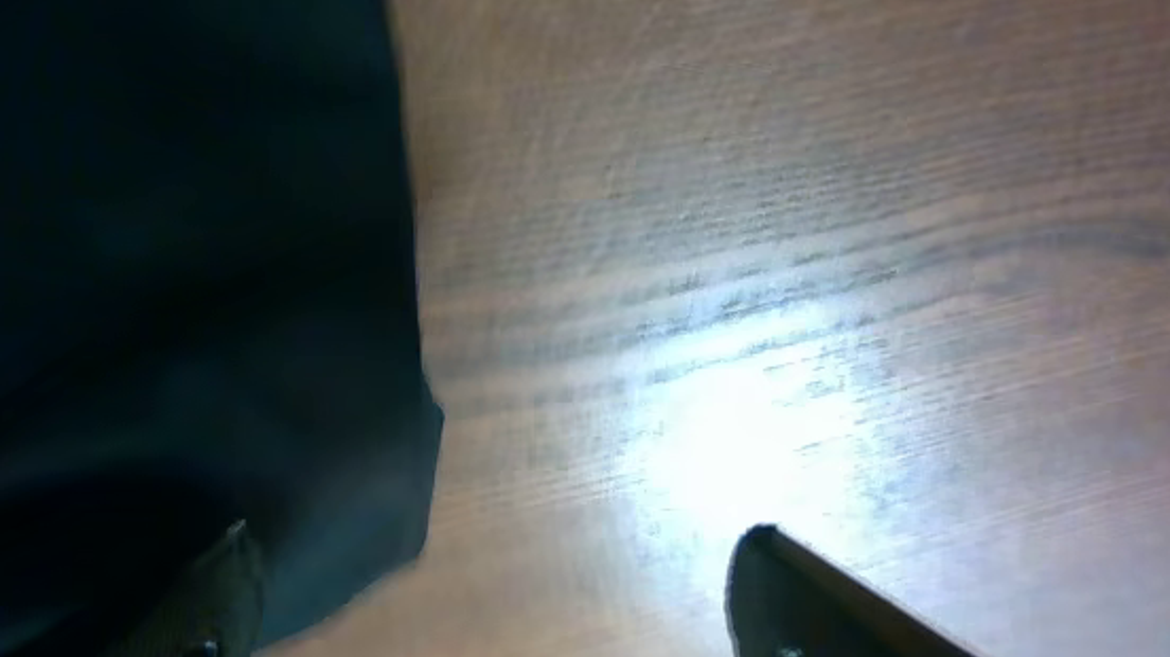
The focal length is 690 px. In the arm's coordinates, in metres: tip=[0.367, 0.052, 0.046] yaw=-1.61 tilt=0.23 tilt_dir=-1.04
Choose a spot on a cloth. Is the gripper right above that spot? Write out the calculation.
Cloth: pixel (121, 327)
Going straight down, the gripper lands at: (445, 395)
Offset right in the picture: about -0.061 m
Offset up in the picture: about 0.019 m
Picture right, in the arm's axes = (cos(yaw), sin(yaw)) = (cos(-1.61), sin(-1.61)) = (-0.039, -0.999)
Picture up, in the arm's axes = (-sin(yaw), cos(yaw)) = (0.999, -0.039)
Move = offset right * picture right + offset up * picture up = -0.061 * (-0.039, -0.999) + 0.019 * (0.999, -0.039) = (0.021, 0.060) m
Goal = tip + move = (0.367, 0.052) + (0.021, 0.060) = (0.388, 0.112) m
Distance to move = sqrt(0.021^2 + 0.060^2) = 0.064 m
Lined up (within 0.02 m)? 0.064 >= 0.02, so no
